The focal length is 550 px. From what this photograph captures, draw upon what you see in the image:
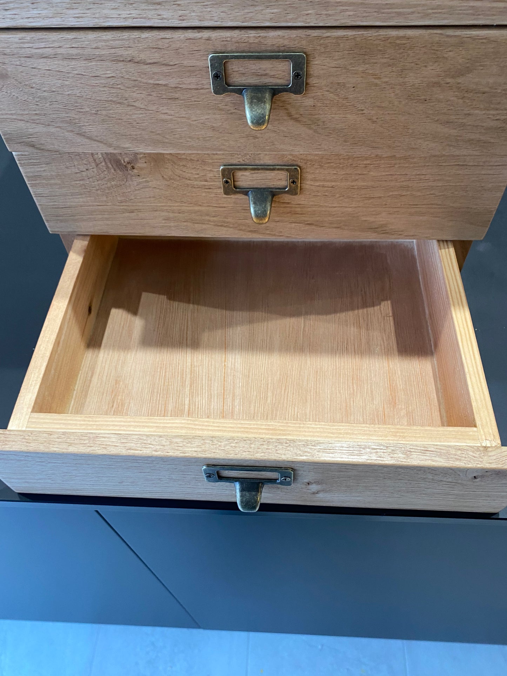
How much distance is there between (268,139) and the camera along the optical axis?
0.47m

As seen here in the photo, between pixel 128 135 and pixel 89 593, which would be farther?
pixel 89 593

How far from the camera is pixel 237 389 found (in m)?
0.65

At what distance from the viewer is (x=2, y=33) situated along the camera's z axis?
42 centimetres

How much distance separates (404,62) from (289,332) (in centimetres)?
35

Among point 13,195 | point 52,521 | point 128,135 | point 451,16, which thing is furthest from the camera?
point 13,195

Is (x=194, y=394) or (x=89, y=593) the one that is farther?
(x=89, y=593)

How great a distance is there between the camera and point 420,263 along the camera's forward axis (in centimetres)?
73

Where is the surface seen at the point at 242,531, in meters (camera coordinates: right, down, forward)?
(-0.01, 0.21, 0.61)

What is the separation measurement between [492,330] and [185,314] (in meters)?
0.37

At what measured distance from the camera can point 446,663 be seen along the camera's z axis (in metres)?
0.93

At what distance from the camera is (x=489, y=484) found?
46 centimetres

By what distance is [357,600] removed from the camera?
30.5 inches

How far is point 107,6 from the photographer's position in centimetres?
39

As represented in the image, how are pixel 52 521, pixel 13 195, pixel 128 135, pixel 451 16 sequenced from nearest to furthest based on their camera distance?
1. pixel 451 16
2. pixel 128 135
3. pixel 52 521
4. pixel 13 195

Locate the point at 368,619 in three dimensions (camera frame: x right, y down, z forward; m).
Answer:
(0.18, 0.43, 0.85)

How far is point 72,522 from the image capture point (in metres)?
0.62

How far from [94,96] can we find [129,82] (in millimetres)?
35

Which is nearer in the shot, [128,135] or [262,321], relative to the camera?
[128,135]

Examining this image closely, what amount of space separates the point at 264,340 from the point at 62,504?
0.97 ft

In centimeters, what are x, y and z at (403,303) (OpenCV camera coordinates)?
(19, -4, 71)

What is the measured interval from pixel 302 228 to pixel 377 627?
0.68m

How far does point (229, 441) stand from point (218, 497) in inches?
3.9
